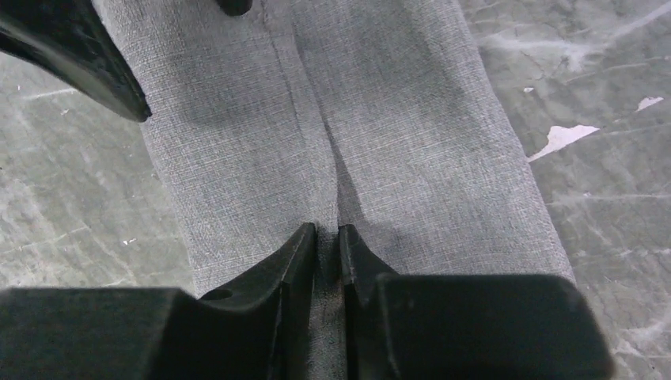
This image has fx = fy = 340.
**How far ahead of your fingertips is the small white scrap seen at (562, 136), counting only the way the gripper faces (inches)? Tell me briefly.**
1.4 in.

**how far do the fingers have to go forward to get to the cloth seen at (327, 123)
In inches, please. Answer in a sentence.**
That'd be 1.6 in.

**Estimate the left/right move needed to align the gripper with the small white scrap seen at (562, 136). In inches, please. Tell me briefly.**
Just about 4.1 in right.

**With a tolerance of 2 in, is the gripper pointed at the cloth seen at (327, 123)? (yes/no)**
Yes

